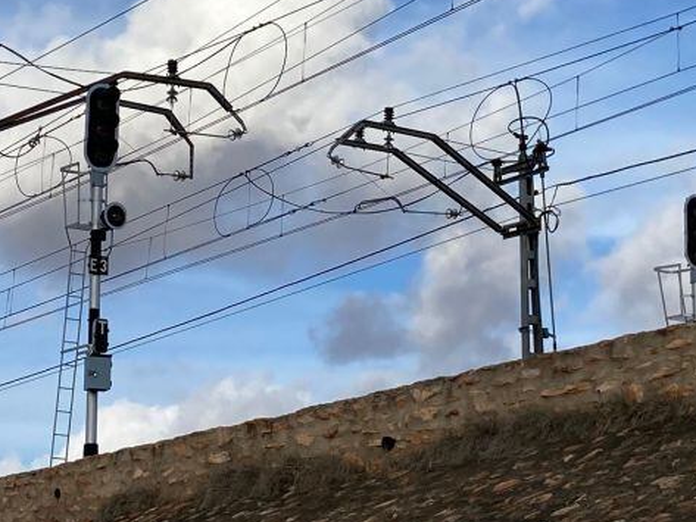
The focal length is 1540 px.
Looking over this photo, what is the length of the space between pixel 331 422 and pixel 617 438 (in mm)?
3974

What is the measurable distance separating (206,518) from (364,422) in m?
2.17

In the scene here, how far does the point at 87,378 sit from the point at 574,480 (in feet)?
38.2

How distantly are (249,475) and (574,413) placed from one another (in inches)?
173

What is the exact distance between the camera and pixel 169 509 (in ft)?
61.7

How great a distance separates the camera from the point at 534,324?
28382 millimetres

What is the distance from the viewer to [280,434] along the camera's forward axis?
714 inches

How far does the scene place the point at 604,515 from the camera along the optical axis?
499 inches

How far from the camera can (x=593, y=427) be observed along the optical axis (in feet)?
49.8

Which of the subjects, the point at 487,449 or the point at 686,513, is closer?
the point at 686,513

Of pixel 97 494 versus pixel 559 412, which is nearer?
pixel 559 412

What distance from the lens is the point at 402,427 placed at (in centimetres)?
1697

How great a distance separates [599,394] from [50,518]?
8.58 metres

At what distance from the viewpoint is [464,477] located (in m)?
15.4

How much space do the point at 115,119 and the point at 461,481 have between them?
9.96 m

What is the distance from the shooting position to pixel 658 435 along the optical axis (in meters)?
14.2

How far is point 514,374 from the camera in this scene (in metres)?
16.2

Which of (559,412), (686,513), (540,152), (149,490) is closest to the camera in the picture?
(686,513)

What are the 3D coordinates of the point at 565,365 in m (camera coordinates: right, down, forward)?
(2.18, 1.05, 15.75)

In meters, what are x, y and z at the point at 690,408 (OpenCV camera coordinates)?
(3.13, 1.35, 14.48)

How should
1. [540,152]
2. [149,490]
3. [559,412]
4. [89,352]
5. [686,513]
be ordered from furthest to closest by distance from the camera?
[540,152], [89,352], [149,490], [559,412], [686,513]

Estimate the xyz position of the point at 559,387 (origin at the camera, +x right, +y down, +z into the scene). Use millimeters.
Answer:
(2123, 1272, 15782)

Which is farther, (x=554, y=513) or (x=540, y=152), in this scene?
(x=540, y=152)
